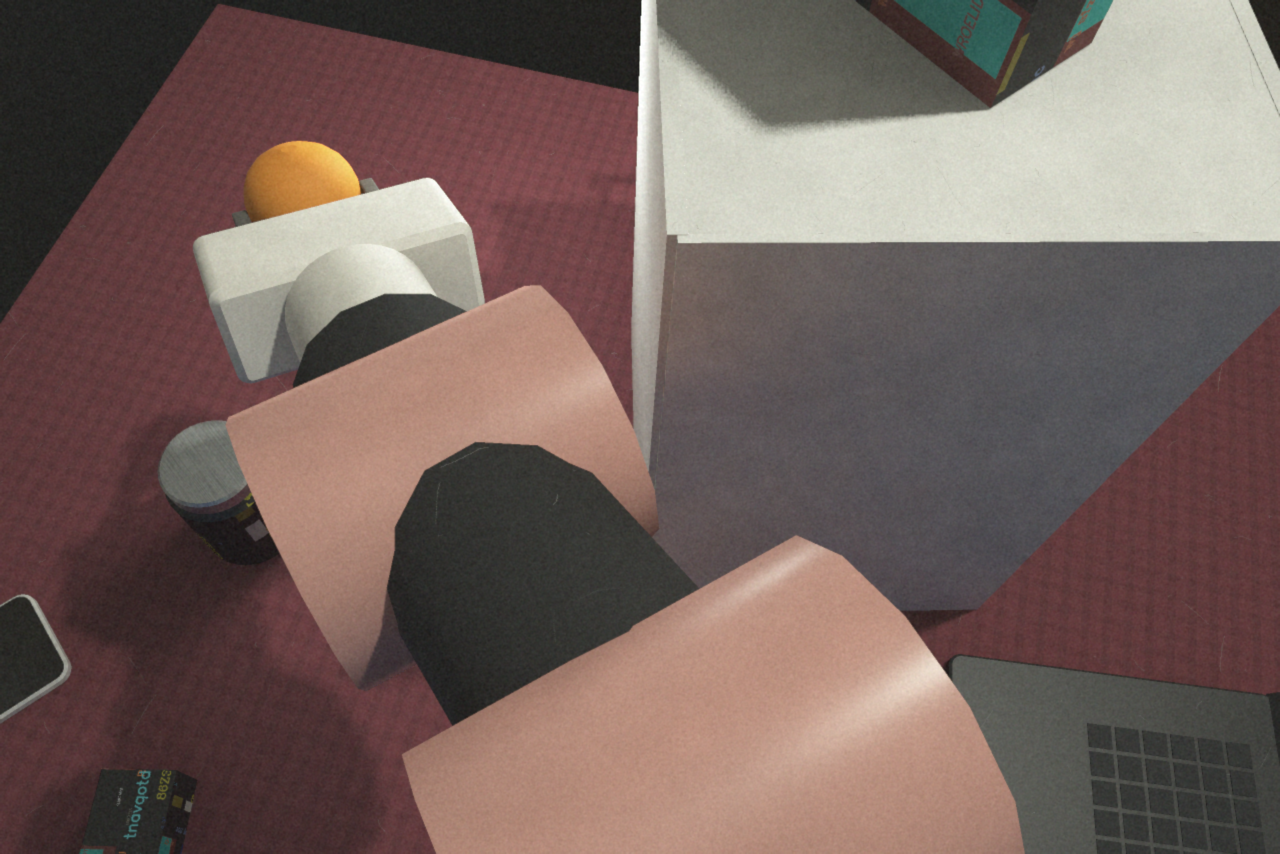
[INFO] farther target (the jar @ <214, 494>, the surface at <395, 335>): the jar @ <214, 494>
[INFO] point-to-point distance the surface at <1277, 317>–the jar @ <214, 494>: 0.878 metres
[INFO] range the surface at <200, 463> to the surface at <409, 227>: 0.307 metres
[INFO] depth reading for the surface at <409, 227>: 0.473 metres
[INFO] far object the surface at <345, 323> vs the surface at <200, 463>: the surface at <200, 463>
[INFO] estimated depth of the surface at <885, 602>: 0.244 metres
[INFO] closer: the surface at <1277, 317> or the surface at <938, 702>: the surface at <938, 702>
